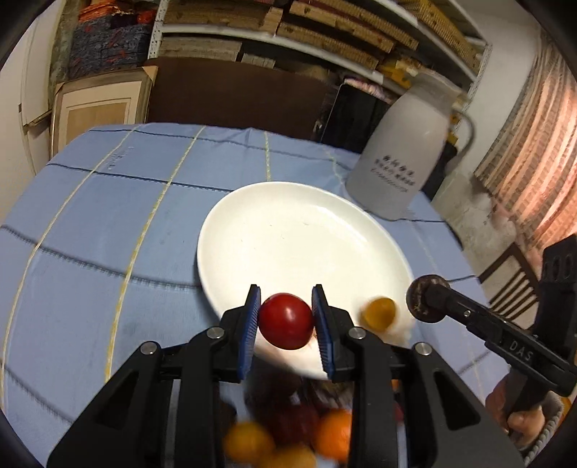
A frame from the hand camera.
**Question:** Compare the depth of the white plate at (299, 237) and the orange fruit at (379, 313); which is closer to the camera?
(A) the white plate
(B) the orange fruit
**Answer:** (B) the orange fruit

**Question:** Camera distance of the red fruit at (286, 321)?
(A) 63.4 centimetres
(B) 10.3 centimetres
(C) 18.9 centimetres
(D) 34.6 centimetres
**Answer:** (B) 10.3 centimetres

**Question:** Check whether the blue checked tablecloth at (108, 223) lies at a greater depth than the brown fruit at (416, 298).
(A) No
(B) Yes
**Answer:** (B) Yes

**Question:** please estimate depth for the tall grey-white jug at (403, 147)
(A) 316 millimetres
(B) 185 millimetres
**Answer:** (A) 316 millimetres

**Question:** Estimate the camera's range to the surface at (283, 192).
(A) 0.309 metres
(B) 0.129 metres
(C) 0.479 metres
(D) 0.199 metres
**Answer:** (A) 0.309 metres

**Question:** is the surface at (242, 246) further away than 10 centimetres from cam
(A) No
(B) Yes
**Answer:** (B) Yes

